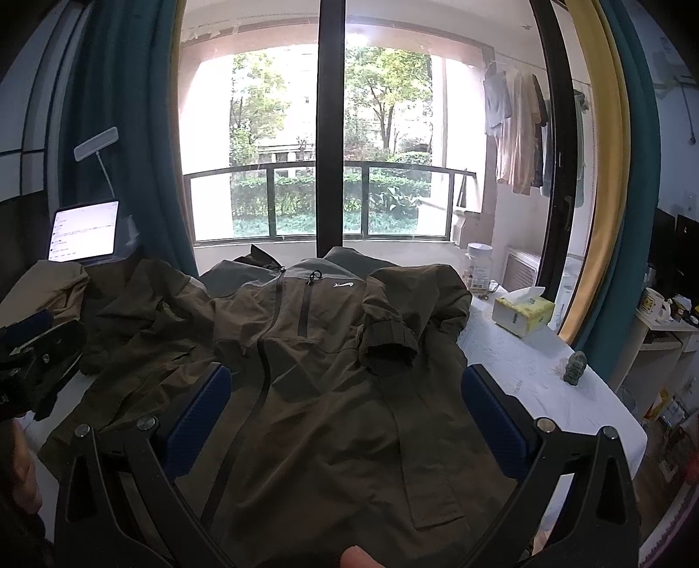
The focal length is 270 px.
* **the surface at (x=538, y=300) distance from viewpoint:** 42 centimeters
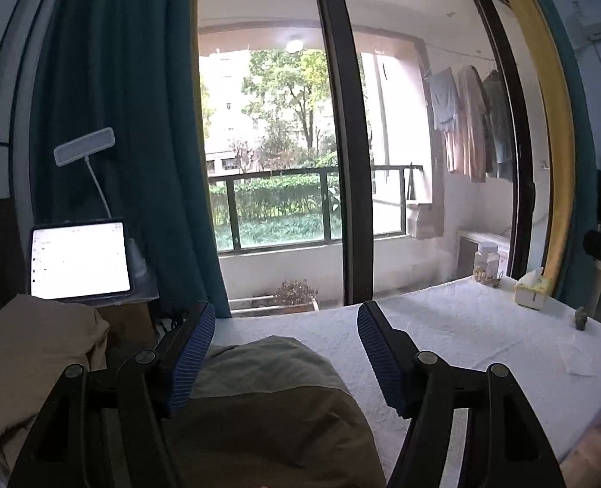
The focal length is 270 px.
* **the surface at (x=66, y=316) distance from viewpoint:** 28 centimeters
